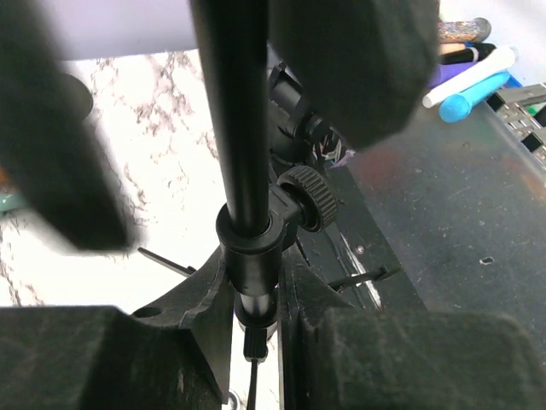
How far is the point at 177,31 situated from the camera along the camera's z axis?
1.986 ft

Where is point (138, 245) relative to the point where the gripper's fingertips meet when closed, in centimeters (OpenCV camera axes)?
(-16.3, 2.6, 26.3)

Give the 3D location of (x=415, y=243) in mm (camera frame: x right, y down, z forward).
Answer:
(202, 49, 481)

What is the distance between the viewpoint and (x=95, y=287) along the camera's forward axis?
0.380m

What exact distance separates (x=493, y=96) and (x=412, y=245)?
424 mm

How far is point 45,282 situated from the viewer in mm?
373

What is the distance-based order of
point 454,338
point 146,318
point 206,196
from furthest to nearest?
point 206,196, point 146,318, point 454,338

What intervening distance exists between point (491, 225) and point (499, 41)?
1.749 feet

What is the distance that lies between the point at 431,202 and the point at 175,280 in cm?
39.8

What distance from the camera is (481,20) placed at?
0.726 metres

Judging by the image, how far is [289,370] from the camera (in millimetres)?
60

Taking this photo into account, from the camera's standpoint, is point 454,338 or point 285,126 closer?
point 454,338

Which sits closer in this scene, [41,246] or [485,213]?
[41,246]

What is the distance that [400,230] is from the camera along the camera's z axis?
48.8 centimetres

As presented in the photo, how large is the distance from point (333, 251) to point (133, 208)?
0.271 metres

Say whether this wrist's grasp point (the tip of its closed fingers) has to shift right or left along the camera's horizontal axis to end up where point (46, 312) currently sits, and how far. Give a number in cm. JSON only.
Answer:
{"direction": "left", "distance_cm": 1.7}

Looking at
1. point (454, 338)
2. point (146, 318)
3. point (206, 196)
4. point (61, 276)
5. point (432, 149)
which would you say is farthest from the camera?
point (432, 149)

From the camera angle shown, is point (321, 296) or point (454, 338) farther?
point (321, 296)

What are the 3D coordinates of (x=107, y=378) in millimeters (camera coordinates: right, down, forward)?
(-18, 18, 36)

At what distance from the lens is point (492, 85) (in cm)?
65.1

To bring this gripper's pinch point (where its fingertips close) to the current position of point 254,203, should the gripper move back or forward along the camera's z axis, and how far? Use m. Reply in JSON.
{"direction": "back", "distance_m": 0.069}

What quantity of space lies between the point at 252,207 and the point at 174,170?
423 millimetres

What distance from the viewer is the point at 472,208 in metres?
0.533

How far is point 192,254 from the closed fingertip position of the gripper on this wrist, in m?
0.289

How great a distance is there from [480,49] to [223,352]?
33.90 inches

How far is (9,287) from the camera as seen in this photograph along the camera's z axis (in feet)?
1.195

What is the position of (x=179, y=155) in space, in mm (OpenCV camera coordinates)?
(-141, -78, 491)
